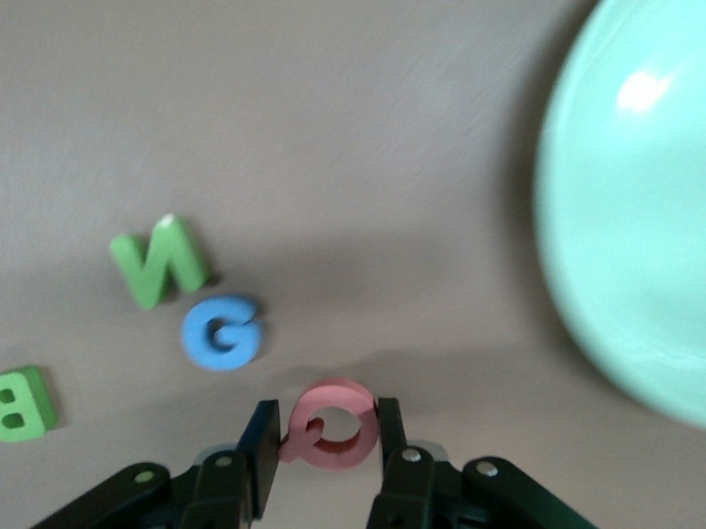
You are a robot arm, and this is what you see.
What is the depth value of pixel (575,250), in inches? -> 6.2 inches
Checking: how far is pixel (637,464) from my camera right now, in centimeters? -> 19.0 centimeters
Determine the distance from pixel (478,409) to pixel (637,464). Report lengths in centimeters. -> 7.7 centimeters
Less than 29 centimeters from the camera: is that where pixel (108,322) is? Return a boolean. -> True
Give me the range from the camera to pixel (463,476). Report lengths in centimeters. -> 10.8 centimeters
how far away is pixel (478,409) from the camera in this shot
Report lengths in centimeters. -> 18.7 centimeters
